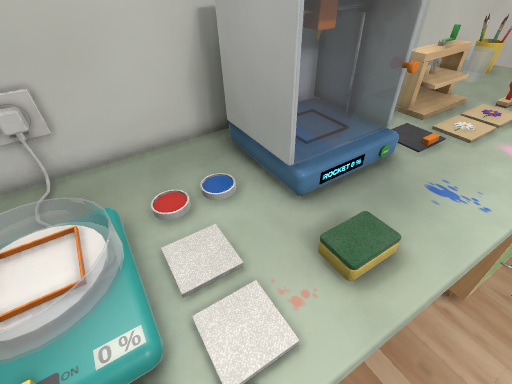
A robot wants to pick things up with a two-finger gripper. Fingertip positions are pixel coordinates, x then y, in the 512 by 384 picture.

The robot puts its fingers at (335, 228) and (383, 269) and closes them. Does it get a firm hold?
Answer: Yes

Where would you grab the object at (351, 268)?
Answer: [[313, 241], [369, 282]]

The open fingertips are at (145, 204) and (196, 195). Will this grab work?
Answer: Yes

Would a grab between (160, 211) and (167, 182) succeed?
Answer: No

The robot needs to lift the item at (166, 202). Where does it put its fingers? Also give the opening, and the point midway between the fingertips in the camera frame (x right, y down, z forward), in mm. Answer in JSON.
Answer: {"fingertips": [[146, 213], [195, 199]], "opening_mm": 85, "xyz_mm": [-145, 25, 474]}

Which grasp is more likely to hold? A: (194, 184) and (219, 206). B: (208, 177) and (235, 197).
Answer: B

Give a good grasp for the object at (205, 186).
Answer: [[195, 191], [241, 184]]

